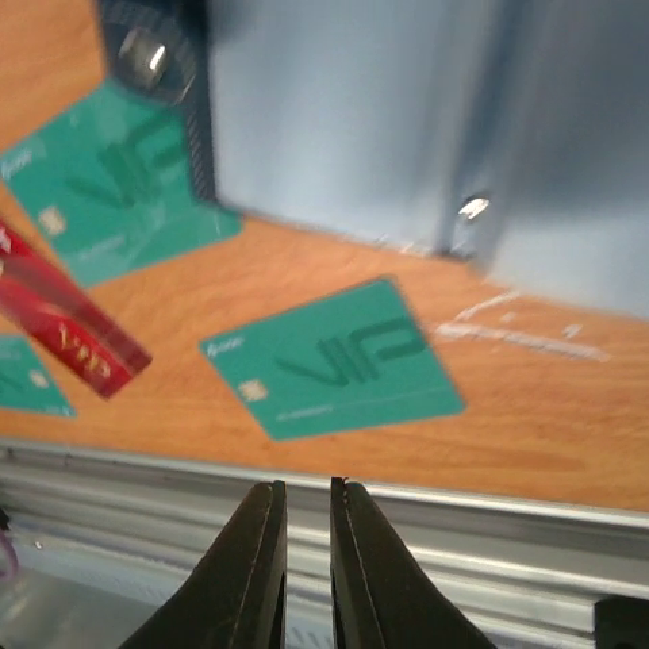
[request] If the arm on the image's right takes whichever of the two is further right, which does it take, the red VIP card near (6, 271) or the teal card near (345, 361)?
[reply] the teal card
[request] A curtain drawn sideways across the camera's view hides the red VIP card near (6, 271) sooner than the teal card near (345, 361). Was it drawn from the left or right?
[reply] left
